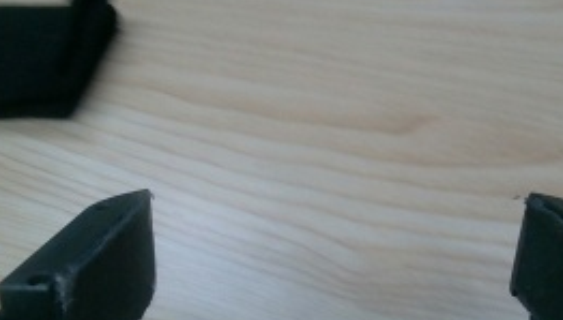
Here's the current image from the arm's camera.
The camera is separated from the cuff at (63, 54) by 0.218 m.
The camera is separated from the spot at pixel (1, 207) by 0.168 m.
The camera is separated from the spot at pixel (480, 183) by 0.159 m.
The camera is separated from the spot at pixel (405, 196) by 0.158 m.
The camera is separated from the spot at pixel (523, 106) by 0.184 m.
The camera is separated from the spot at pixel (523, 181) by 0.159 m.
